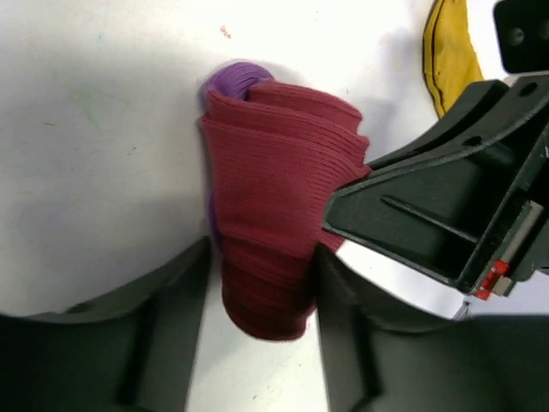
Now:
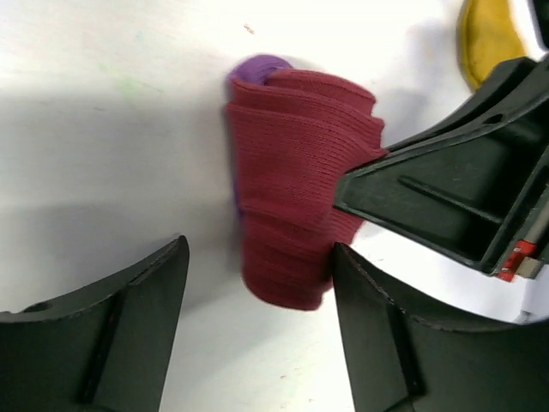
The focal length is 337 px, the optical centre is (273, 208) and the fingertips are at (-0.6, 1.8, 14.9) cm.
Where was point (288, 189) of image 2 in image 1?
[273, 214]
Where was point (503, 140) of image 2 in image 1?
[479, 161]
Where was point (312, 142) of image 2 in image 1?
[302, 165]
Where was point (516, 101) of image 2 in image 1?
[492, 124]
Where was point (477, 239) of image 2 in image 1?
[452, 256]
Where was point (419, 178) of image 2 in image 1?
[401, 198]
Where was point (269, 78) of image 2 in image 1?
[251, 91]
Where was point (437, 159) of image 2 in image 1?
[418, 178]
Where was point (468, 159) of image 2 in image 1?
[447, 179]
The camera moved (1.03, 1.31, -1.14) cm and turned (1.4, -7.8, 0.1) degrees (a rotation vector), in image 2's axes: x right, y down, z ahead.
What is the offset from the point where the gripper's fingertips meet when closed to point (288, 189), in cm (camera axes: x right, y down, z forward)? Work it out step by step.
Match in image 1: (273, 214)
Lens distortion: small
Corrected for the turn = (273, 214) rotated by (-1.4, 7.8, -0.1) degrees = (319, 222)
Shift in y = 222 - 189 = 33 px
Pixels from centre = 222 - 208 = 14 px
Depth = (focal length * move down - pixels from centre * move ahead) / shift = (337 * 1.31 - 14 * (-1.14)) / 33 = (441.47 - (-15.96)) / 33 = 457.43 / 33 = 13.9 cm
Right of the camera = (x - centre x) * depth / focal length = (288 - 273) * 13.9 / 337 = 0.6 cm
Down from the camera = (y - centre y) * depth / focal length = (189 - 208) * 13.9 / 337 = -0.8 cm
Offset = (right, down, depth) - fingertips = (0.6, -0.8, 13.9) - (-0.6, 1.8, 14.9) = (1.2, -2.6, -1.0) cm
If I closed now, would that point be between the fingertips? no
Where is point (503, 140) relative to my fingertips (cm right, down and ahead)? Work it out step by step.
Match in image 1: (479, 161)
Lens distortion: small
Corrected for the turn = (479, 161) rotated by (-1.4, 7.8, -0.1) degrees = (547, 165)
Shift in x = 547 - 503 = 44 px
Pixels from centre = 547 - 273 = 274 px
Depth = (focal length * move right - pixels from centre * move ahead) / shift = (337 * 1.03 - 274 * (-1.14)) / 44 = (347.11 - (-312.36)) / 44 = 659.47 / 44 = 15.0 cm
Right of the camera ~ 10.4 cm
Down from the camera ~ -3.1 cm
Offset = (right, down, depth) - fingertips = (10.4, -3.1, 15.0) - (-0.6, 1.8, 14.9) = (11.0, -4.9, 0.1) cm
If I closed now, would that point be between the fingertips? no
